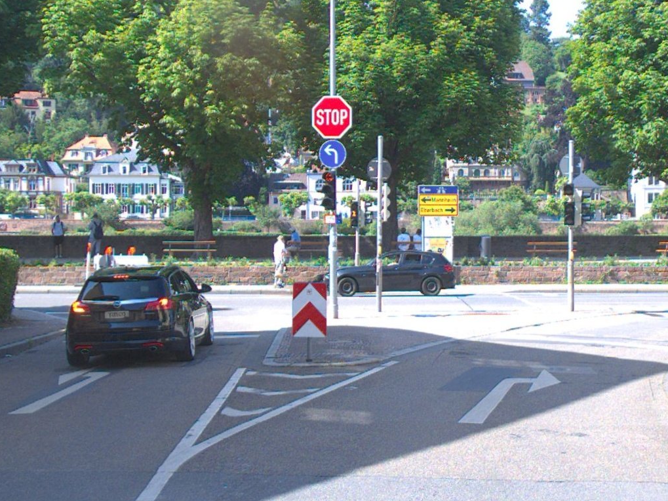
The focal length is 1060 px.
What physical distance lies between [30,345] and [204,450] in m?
12.2

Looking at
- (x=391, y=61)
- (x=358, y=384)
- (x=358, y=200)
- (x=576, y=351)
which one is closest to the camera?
(x=358, y=384)

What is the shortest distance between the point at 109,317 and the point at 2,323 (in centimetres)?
875

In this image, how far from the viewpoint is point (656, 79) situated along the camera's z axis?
1752 inches

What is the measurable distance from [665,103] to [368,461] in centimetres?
4034

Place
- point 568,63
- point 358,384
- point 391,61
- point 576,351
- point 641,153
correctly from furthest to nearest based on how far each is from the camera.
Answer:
point 568,63, point 641,153, point 391,61, point 576,351, point 358,384

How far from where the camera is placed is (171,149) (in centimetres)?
4509

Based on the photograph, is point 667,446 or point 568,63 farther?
point 568,63

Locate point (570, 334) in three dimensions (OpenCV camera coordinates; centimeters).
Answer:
(463, 157, 2039)

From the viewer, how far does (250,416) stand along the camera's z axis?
10.7 meters

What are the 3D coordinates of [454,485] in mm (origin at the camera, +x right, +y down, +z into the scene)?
(859, 1594, 7480)

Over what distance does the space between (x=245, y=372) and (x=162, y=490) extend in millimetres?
7254

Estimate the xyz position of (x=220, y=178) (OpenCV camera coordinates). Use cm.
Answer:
(-467, -285, 4471)

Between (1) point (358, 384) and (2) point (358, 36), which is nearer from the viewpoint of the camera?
(1) point (358, 384)

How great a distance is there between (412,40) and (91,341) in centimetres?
2909

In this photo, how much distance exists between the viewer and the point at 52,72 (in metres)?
41.4

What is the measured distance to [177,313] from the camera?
15.9 metres

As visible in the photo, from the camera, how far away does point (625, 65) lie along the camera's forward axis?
45.0m

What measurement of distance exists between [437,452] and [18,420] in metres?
4.58

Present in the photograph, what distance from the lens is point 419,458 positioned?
27.4 ft

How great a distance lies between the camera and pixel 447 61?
134ft

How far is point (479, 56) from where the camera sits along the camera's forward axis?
42855 mm

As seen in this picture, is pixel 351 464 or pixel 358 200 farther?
pixel 358 200
